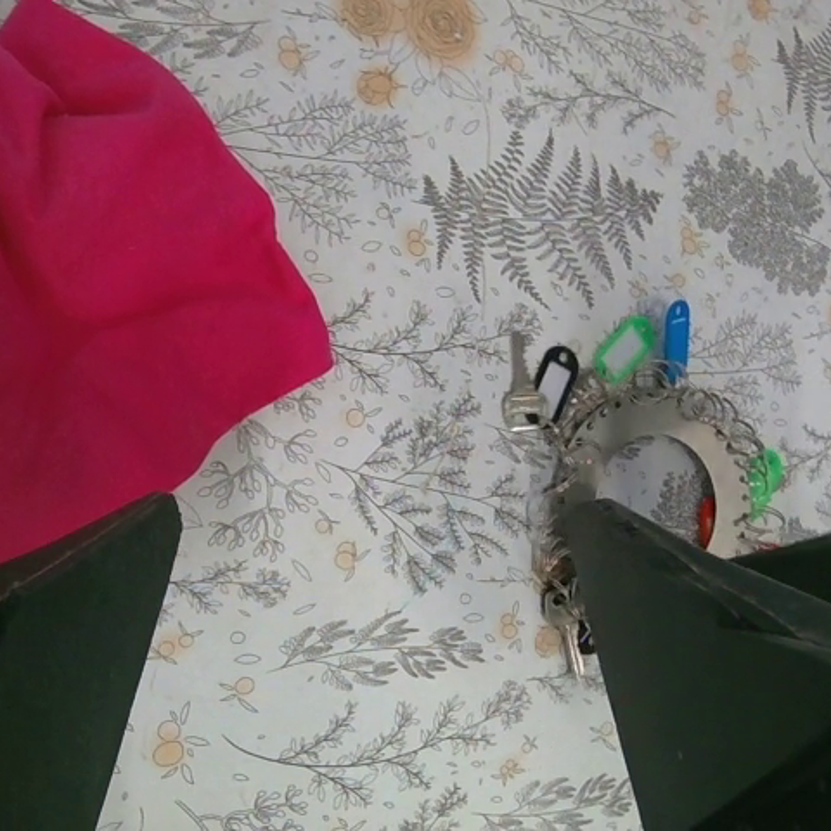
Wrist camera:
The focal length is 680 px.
Would the magenta cloth at (70, 286) be right of centre in a horizontally flipped copy of this image?
Answer: yes
If the robot kept only the left half of the image, would the part of the magenta cloth at (70, 286) still be visible?
Answer: yes
To set a sponge in the opposite half of the image from the green tag at (629, 347), should the robot put it in the left or right half?
Answer: left
